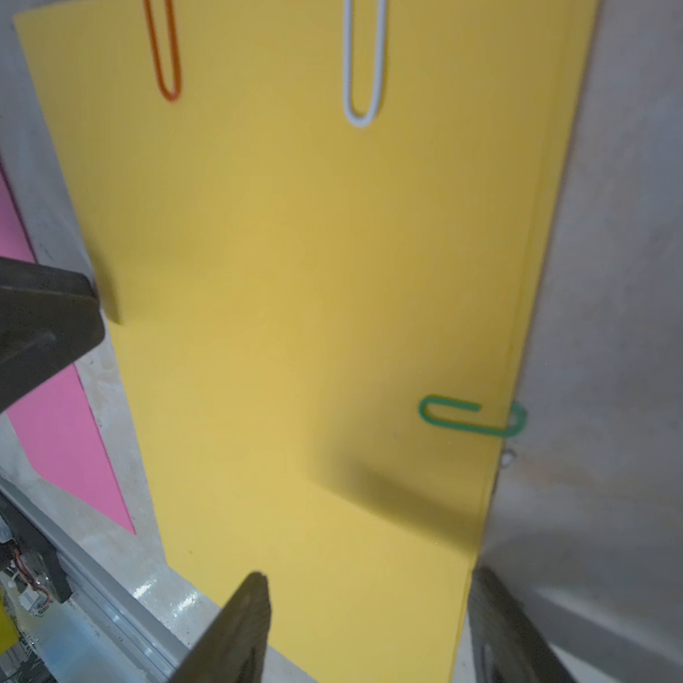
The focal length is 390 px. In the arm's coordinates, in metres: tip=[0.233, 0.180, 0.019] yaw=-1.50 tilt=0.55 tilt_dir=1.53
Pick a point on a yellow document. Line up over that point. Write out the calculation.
Yellow document: pixel (315, 259)
Going straight down, the gripper lands at: (393, 552)
Error right in the image: about -0.020 m
Error up in the image: about 0.070 m
Image right, in the arm's axes = (cos(yaw), sin(yaw)) = (cos(-1.50), sin(-1.50)) = (0.071, -0.997)
Image up, in the arm's axes = (-sin(yaw), cos(yaw)) = (0.997, 0.071)
Move = error right * image right + error up * image up = -0.020 * (0.071, -0.997) + 0.070 * (0.997, 0.071) = (0.068, 0.025) m
New position = tip + move = (0.233, 0.180) + (0.068, 0.025) = (0.301, 0.205) m
Length of the move = sqrt(0.068^2 + 0.025^2) = 0.072 m
Already lined up (within 0.02 m)? 0.072 >= 0.02, so no
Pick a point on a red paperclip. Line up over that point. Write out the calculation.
Red paperclip: pixel (177, 76)
Going straight down, the gripper lands at: (393, 552)
Error right in the image: about -0.057 m
Error up in the image: about 0.104 m
Image right, in the arm's axes = (cos(yaw), sin(yaw)) = (cos(-1.50), sin(-1.50)) = (0.071, -0.997)
Image up, in the arm's axes = (-sin(yaw), cos(yaw)) = (0.997, 0.071)
Move = error right * image right + error up * image up = -0.057 * (0.071, -0.997) + 0.104 * (0.997, 0.071) = (0.100, 0.064) m
New position = tip + move = (0.233, 0.180) + (0.100, 0.064) = (0.333, 0.244) m
Length of the move = sqrt(0.100^2 + 0.064^2) = 0.119 m
Already lined up (within 0.02 m)? 0.119 >= 0.02, so no
